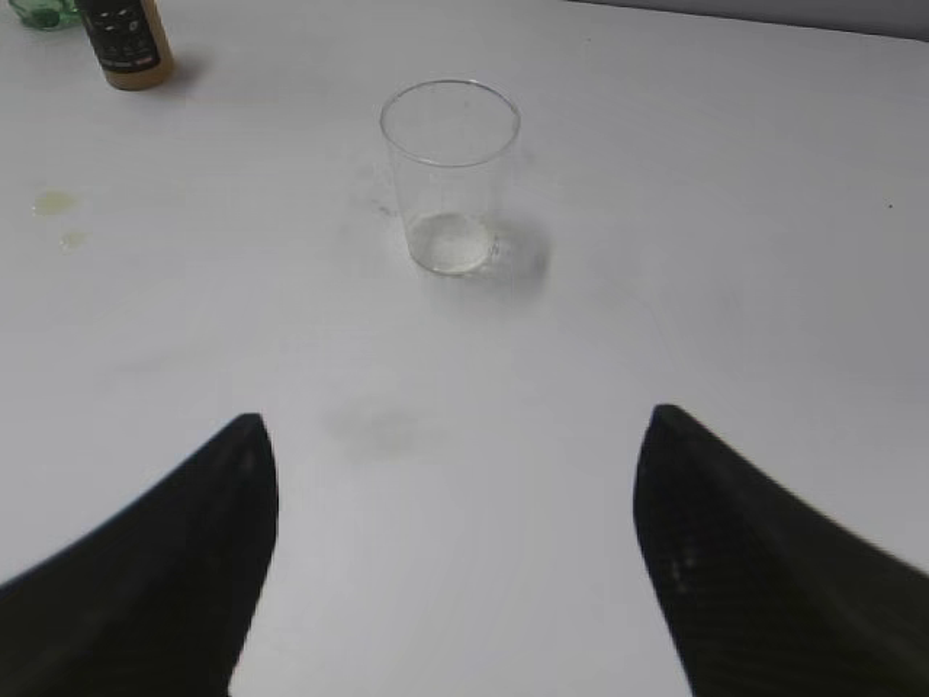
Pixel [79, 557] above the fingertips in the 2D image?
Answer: no
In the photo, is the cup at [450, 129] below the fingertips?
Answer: no
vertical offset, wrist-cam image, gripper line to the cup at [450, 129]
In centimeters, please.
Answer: up: 0.3 centimetres
